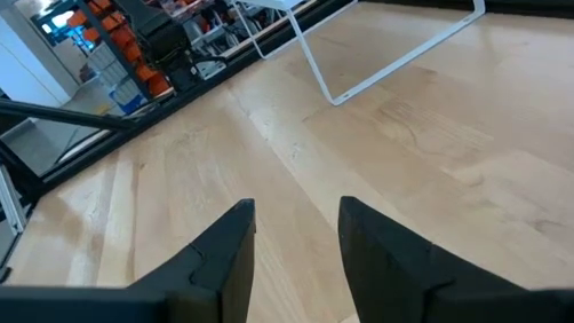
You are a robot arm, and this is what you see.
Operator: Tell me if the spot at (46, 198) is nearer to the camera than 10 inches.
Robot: Nope.
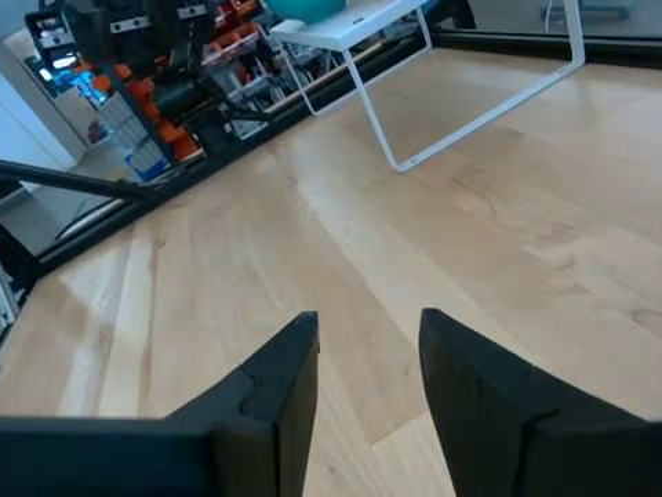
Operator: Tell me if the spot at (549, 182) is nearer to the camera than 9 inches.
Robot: Nope.
